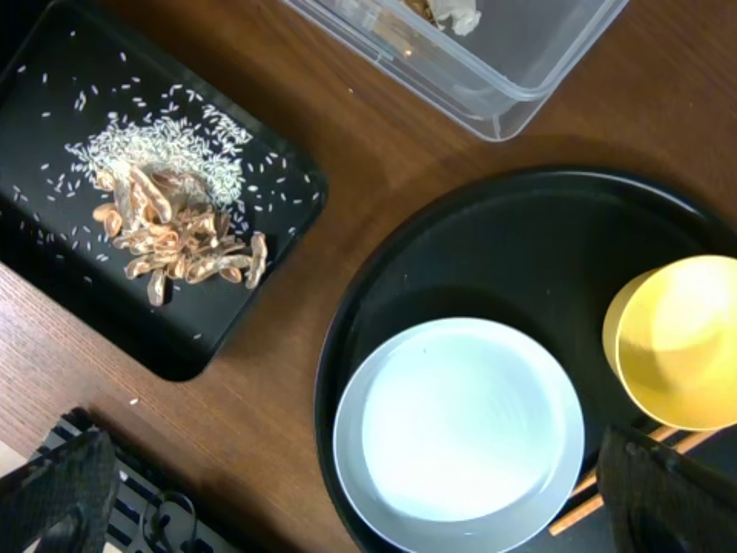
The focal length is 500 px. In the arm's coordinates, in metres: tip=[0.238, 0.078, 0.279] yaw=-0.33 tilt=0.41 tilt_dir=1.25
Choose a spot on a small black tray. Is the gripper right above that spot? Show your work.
Small black tray: pixel (519, 254)
Where the gripper would land: (364, 304)
Error right in the image ≈ 0.118 m
Error up in the image ≈ 0.038 m
Image right, in the arm's axes = (cos(yaw), sin(yaw)) = (cos(-0.33), sin(-0.33)) = (0.946, -0.324)
Image up, in the arm's axes = (-sin(yaw), cos(yaw)) = (0.324, 0.946)
Move = error right × image right + error up × image up = 0.118 × (0.946, -0.324) + 0.038 × (0.324, 0.946) = (0.124, -0.002) m
Goal = tip + move = (0.238, 0.078) + (0.124, -0.002) = (0.362, 0.076) m
Length of the move = √(0.124² + (-0.002)²) = 0.124 m
Lined up (within 0.02 m)? 0.124 ≥ 0.02, so no
